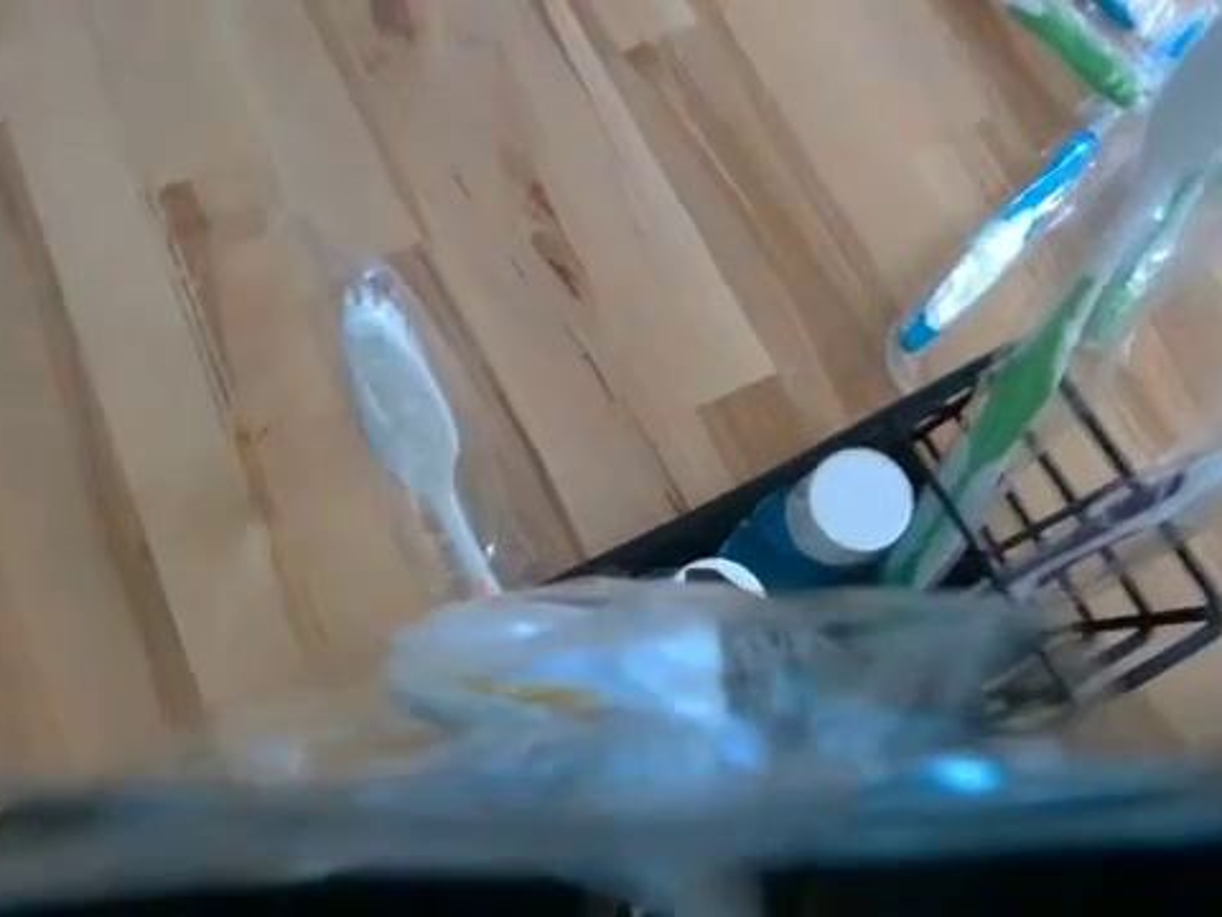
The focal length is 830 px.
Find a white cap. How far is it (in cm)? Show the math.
Location: (854, 497)
Opposite edges: (808, 552), (896, 464)
Apparent size = √((896 - 808)² + (552 - 464)²) = 124 px
Real size ≈ 2.6 cm
Distance = focal length × real size / apparent size = 830 × 2.6 / 124 = 17.4 cm
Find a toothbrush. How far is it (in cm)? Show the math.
Location: (406, 416)
Opposite edges: (378, 453), (454, 422)
Apparent size = √((454 - 378)² + (453 - 422)²) = 82 px
Real size ≈ 2.8 cm
Distance = focal length × real size / apparent size = 830 × 2.8 / 82 = 28.3 cm
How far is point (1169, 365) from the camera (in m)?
0.29
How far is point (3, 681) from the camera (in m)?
0.26
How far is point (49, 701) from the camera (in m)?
0.26
